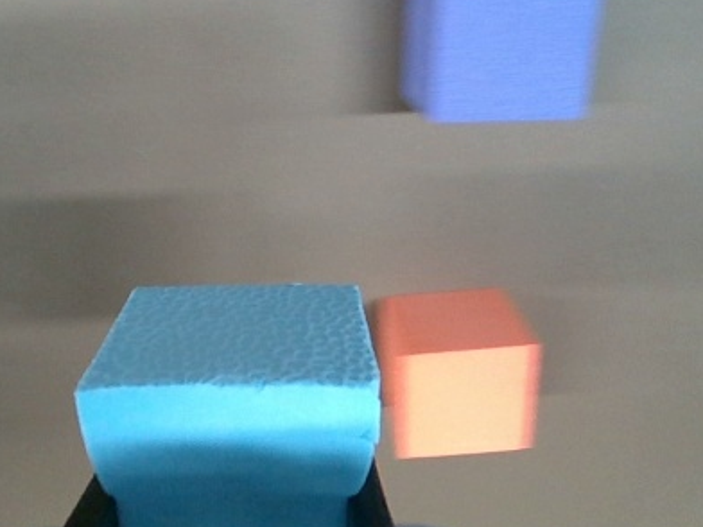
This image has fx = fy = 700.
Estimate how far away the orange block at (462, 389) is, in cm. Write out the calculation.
Actual size ≈ 8.4 cm
Edges: (453, 290), (468, 454)
Size in the image = √((468 - 453)² + (454 - 290)²) = 165 px
Distance from the camera = focal length × actual size / size in the image = 700 × 8.4 / 165 = 35.6 cm
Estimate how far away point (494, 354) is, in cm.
32.3
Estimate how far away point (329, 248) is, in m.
0.359
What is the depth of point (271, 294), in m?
0.179
